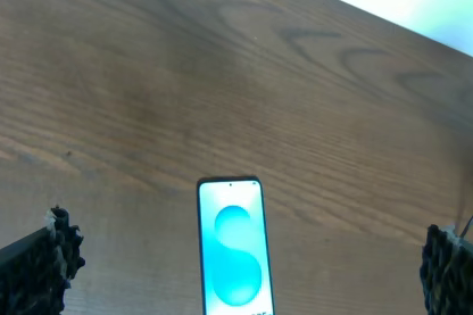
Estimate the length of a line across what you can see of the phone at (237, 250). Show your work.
Real size ≈ 7.4 cm
Edges: (200, 253), (267, 249)
Size in pixels = √((267 - 200)² + (253 - 249)²) = 67 px
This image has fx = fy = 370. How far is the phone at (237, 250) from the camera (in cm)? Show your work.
Depth = focal length · real size / size in pixels = 370 · 7.4 / 67 = 40.9 cm
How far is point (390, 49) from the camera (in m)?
0.594
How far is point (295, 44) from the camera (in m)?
0.524
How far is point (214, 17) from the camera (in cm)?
48.8
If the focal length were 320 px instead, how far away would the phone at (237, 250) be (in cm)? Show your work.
Depth = focal length · real size / size in pixels = 320 · 7.4 / 67 = 35.3 cm
